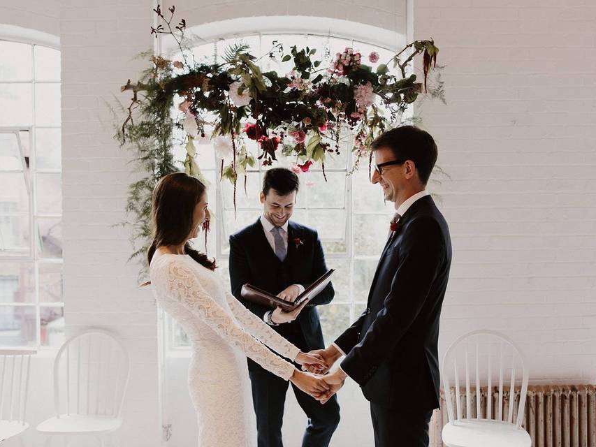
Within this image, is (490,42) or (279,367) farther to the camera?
(490,42)

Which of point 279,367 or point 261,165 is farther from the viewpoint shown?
point 261,165

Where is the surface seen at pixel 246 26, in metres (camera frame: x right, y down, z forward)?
(-0.35, -1.37, 4.10)

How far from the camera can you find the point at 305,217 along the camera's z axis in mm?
4129

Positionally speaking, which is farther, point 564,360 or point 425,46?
point 564,360

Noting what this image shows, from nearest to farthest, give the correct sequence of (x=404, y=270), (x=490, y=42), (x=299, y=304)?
(x=404, y=270)
(x=299, y=304)
(x=490, y=42)

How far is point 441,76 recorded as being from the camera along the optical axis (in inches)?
142

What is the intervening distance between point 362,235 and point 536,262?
1192 mm

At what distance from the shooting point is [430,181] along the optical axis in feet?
11.9

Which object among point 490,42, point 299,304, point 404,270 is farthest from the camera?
point 490,42

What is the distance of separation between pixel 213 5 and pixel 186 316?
2.42 m

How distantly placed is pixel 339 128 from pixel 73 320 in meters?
2.10

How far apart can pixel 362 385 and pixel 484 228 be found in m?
1.67

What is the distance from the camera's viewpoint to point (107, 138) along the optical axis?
3722mm

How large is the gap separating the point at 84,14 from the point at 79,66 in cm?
33

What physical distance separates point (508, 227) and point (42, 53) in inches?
136

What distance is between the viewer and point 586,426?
3505 millimetres

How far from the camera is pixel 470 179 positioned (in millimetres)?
3628

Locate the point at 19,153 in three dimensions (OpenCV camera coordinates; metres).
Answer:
(-1.99, -0.50, 4.25)

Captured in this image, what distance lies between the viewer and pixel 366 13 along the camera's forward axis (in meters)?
3.93

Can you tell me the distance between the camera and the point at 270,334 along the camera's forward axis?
9.01 ft

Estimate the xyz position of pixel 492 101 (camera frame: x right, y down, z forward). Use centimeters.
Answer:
(120, -75, 360)

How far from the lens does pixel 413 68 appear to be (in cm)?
362
